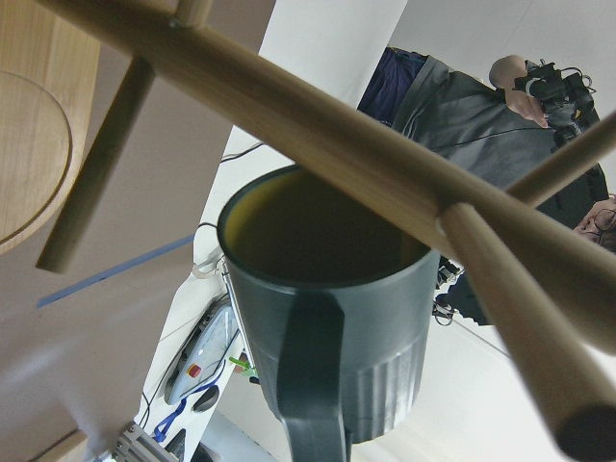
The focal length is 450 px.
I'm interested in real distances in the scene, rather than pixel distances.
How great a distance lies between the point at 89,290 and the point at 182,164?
5.61 inches

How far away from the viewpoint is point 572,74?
0.88 m

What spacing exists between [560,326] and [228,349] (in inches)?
48.86

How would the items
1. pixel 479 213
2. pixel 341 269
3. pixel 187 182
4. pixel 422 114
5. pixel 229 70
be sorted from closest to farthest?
pixel 479 213 → pixel 229 70 → pixel 341 269 → pixel 187 182 → pixel 422 114

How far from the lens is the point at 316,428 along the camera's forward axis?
0.13m

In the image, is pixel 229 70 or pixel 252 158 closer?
pixel 229 70

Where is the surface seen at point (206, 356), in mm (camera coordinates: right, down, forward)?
(-248, 299, 1089)

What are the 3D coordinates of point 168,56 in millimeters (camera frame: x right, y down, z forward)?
(-46, -59, 148)

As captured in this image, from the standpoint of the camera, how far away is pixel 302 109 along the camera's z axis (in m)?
0.14

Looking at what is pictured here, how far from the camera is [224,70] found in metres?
0.14

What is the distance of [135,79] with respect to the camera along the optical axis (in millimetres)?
149

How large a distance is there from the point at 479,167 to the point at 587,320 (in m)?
1.23

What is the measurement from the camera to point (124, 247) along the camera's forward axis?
0.41 meters

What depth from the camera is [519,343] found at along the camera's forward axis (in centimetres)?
7.1

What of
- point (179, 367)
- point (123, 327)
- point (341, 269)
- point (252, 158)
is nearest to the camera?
point (341, 269)

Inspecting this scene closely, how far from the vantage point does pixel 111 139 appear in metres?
0.14

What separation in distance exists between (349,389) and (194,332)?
913 mm

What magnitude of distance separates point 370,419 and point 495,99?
4.349ft

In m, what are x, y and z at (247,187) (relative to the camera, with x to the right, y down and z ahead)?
(-0.023, -0.018, 0.173)

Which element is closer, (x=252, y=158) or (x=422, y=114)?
(x=252, y=158)

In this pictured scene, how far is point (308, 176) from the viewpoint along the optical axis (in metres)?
0.17

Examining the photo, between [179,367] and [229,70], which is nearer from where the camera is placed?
[229,70]
